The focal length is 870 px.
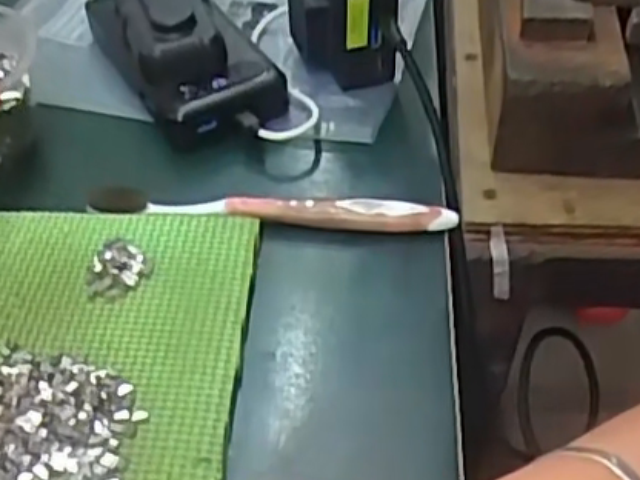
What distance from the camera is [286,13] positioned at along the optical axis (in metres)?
0.568

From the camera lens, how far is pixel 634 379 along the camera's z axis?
544 mm

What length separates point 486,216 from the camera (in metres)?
0.464

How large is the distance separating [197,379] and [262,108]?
0.193m

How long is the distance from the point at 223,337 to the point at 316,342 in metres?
0.041

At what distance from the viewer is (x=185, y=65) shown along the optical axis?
49.1 centimetres

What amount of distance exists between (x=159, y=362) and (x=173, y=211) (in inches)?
3.88

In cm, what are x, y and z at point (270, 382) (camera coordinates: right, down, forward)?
(-2.2, 6.1, 36.7)

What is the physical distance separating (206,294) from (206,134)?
0.397 ft

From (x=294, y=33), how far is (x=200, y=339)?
9.64 inches

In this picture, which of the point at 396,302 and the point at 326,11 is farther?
the point at 326,11

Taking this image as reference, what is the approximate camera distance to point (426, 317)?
0.389 meters

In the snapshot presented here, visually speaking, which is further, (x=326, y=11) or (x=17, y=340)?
(x=326, y=11)

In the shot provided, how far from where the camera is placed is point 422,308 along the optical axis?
0.394m

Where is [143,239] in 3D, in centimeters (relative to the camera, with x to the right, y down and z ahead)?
(-8.6, 0.0, 41.9)

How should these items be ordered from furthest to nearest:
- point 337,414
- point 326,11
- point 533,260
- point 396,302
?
point 326,11, point 533,260, point 396,302, point 337,414

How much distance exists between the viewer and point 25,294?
39.6cm

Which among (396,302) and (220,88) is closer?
(396,302)

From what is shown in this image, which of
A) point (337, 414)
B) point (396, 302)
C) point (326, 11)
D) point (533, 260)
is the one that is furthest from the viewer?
point (326, 11)

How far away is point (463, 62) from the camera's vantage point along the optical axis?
1.816 feet

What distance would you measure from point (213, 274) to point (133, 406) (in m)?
0.081

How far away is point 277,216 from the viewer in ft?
1.421

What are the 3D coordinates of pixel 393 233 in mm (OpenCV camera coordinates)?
(36, -3, 430)
